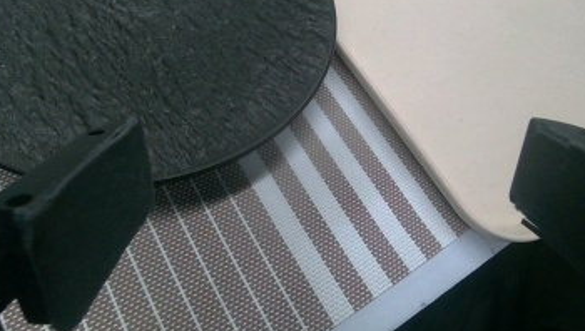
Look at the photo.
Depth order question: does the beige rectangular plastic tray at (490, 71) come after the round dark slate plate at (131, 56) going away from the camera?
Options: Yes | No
Yes
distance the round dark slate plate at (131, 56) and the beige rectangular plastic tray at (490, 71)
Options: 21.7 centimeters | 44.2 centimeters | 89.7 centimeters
21.7 centimeters
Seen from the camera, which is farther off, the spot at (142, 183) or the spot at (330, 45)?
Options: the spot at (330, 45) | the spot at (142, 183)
the spot at (330, 45)
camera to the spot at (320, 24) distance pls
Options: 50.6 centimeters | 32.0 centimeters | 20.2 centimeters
20.2 centimeters
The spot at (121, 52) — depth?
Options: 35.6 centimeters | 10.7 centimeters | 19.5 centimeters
19.5 centimeters
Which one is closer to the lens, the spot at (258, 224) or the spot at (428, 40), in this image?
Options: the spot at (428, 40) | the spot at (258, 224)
the spot at (258, 224)
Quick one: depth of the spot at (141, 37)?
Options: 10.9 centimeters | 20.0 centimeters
20.0 centimeters
